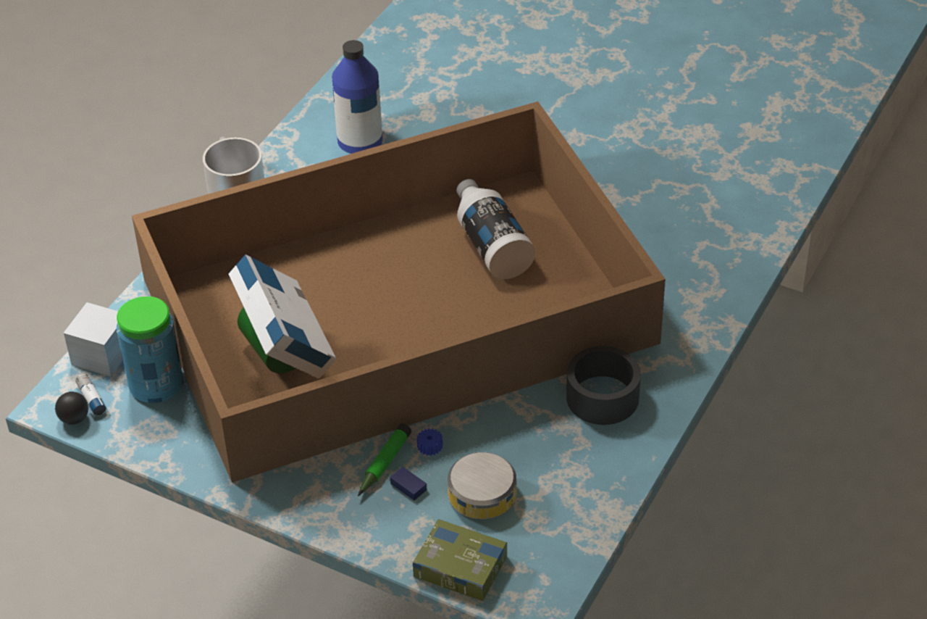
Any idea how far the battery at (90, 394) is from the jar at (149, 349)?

Best guess: 0.12 m.

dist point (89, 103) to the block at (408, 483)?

1.90 m

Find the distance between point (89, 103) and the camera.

Point (89, 103) sits about 4.00 m away.

